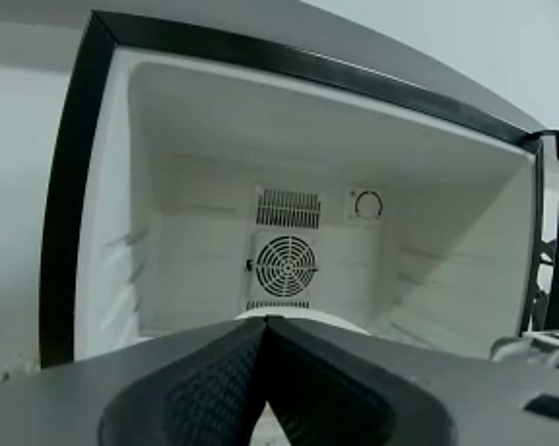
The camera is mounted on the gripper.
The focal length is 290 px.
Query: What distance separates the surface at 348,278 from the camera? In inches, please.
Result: The depth is 16.3in.
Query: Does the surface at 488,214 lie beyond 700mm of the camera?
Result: Nope.
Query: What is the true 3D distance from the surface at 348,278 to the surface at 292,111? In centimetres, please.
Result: I get 28.8cm.
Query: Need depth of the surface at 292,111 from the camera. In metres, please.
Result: Looks like 0.189m.
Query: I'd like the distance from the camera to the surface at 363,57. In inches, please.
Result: It's about 21.0in away.
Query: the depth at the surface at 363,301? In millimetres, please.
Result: About 426mm from the camera.
